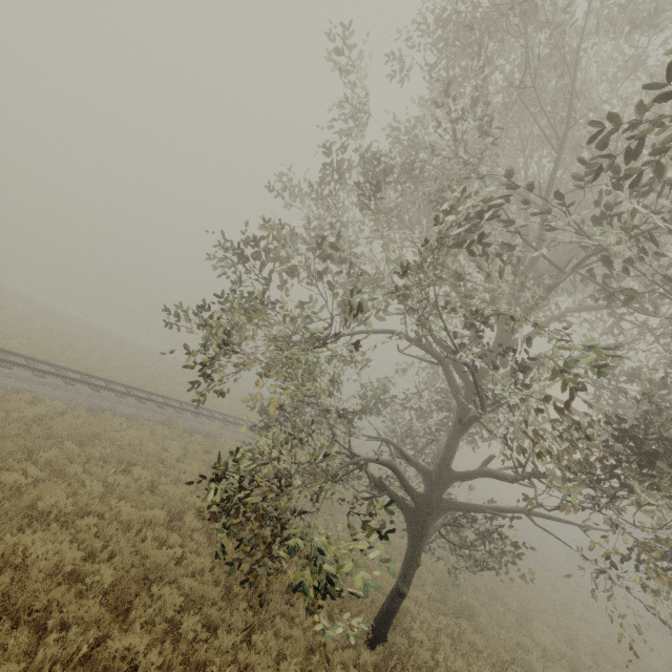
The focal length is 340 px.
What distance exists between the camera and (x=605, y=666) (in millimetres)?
13492

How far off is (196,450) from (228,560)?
27.8ft

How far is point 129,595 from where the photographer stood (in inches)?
244

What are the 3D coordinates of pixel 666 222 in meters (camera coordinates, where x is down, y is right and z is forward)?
(-1.39, 4.02, 4.09)

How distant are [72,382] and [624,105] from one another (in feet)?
64.5

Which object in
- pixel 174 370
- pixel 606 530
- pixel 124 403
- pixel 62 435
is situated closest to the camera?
pixel 606 530

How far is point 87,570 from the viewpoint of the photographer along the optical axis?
6.33 m

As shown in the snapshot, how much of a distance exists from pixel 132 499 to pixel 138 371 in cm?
1853

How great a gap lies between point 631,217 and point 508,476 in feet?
20.3

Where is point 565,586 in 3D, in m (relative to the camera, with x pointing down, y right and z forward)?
(17.83, 16.33, 23.92)

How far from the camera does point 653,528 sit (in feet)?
17.5

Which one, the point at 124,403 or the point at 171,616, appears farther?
the point at 124,403

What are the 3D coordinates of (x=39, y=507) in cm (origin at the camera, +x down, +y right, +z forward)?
(352, -608, 689)

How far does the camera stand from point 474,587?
14.6 m

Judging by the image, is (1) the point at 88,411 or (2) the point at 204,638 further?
(1) the point at 88,411

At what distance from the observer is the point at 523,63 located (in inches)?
323

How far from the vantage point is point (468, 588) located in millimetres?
13938

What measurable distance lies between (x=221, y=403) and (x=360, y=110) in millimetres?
26537

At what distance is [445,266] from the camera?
675 cm

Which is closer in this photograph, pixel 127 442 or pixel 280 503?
pixel 280 503

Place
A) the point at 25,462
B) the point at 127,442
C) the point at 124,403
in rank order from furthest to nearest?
the point at 124,403, the point at 127,442, the point at 25,462

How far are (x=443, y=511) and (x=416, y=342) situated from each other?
15.1ft

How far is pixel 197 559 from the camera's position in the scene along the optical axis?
25.9ft
